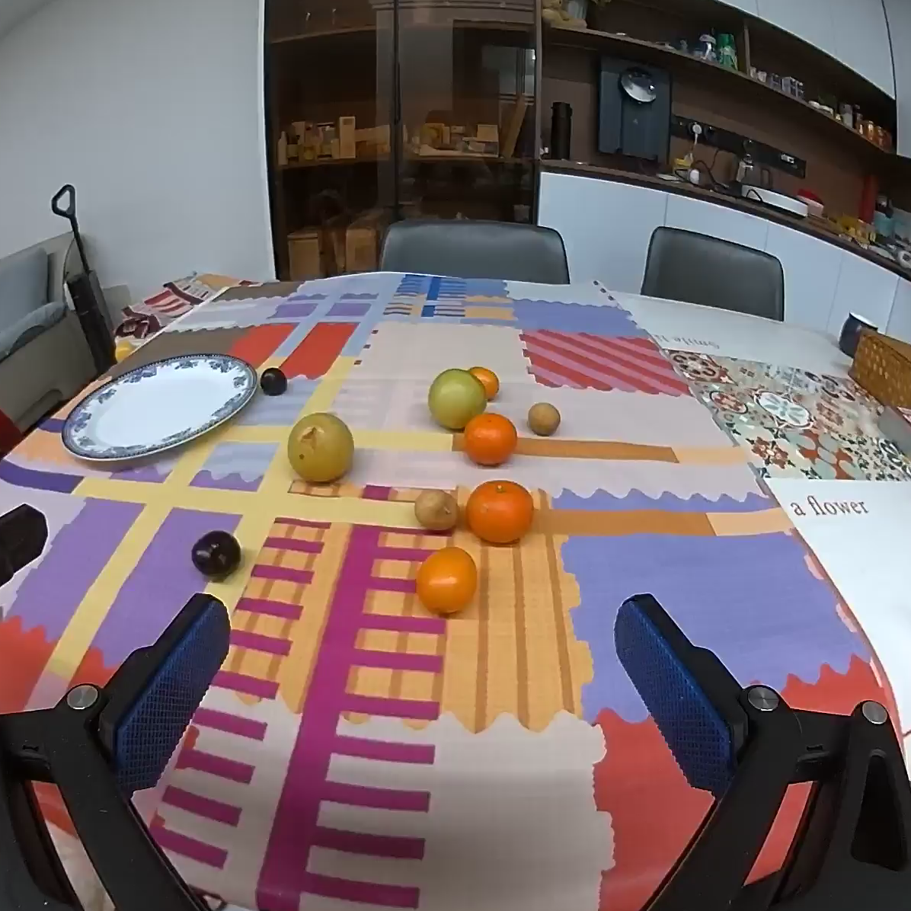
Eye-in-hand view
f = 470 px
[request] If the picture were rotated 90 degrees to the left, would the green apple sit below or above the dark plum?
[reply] above
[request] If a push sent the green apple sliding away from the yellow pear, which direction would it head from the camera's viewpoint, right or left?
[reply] right
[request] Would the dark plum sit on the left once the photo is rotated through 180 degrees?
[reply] no
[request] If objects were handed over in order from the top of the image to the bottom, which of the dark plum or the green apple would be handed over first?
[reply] the green apple
